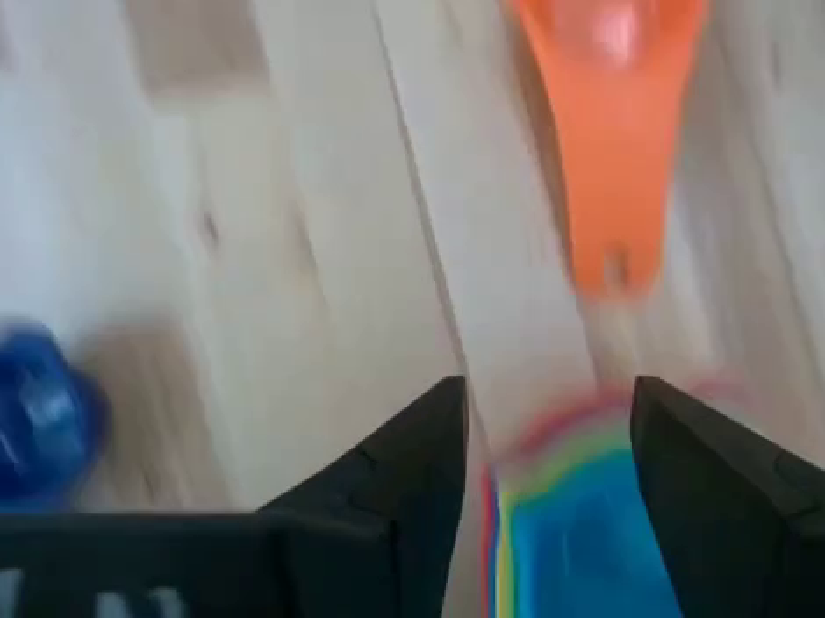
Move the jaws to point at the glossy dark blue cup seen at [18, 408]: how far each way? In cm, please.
17.2 centimetres left / 4.4 centimetres down.

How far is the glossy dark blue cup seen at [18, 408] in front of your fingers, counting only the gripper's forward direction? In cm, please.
7.0 centimetres.

